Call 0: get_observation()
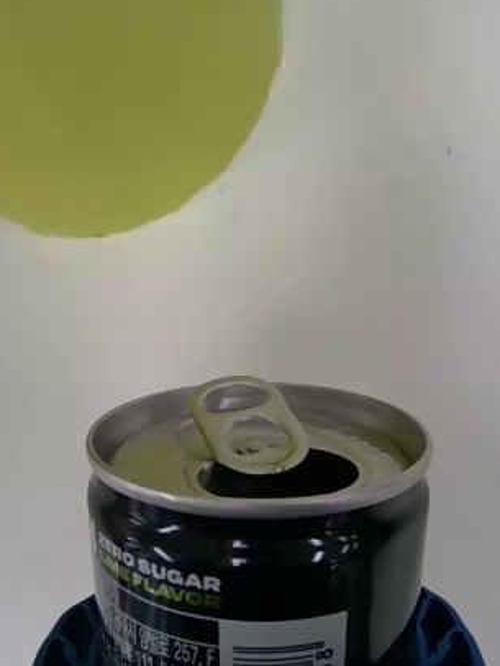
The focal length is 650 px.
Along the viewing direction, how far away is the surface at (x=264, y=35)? 237mm
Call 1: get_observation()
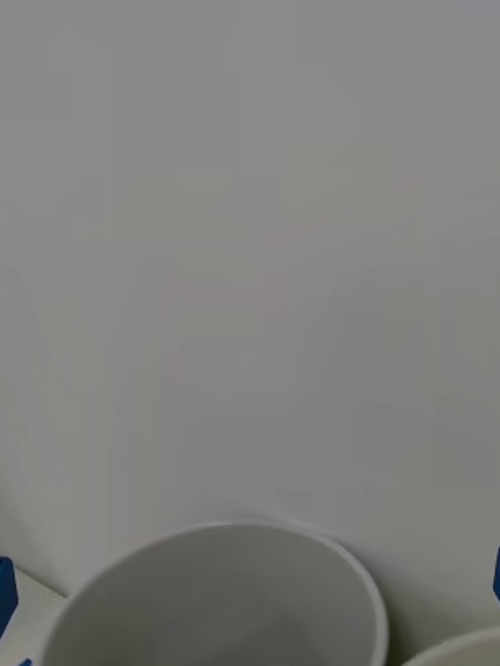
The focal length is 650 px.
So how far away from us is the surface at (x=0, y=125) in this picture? 513mm
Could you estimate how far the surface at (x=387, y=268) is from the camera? 342mm
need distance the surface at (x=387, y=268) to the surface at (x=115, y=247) 216mm
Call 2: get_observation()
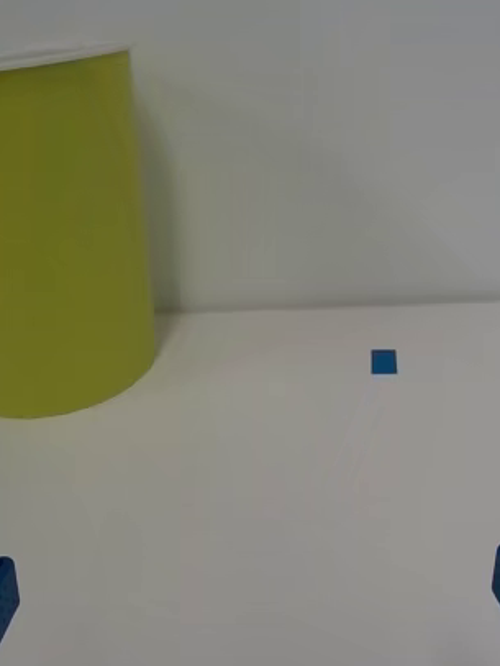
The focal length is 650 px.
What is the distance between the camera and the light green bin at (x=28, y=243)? 400mm
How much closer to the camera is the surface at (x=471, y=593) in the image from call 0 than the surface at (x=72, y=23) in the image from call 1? 230mm
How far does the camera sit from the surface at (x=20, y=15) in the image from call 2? 506mm
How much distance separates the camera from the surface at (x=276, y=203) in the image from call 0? 252mm
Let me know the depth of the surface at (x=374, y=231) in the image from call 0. 238mm
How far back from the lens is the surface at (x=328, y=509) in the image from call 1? 426mm
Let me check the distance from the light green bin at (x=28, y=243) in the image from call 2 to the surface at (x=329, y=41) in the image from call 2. 266mm
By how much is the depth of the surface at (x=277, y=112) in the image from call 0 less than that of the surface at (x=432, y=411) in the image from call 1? 91mm
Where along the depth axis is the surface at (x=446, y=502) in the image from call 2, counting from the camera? 351mm
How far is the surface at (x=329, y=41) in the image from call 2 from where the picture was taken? 489mm
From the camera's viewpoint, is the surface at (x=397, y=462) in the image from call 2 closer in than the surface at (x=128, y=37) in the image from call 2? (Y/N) Y
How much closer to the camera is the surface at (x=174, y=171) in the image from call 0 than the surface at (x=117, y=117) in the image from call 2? 178mm
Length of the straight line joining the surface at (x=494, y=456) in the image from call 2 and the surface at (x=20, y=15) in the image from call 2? 466mm
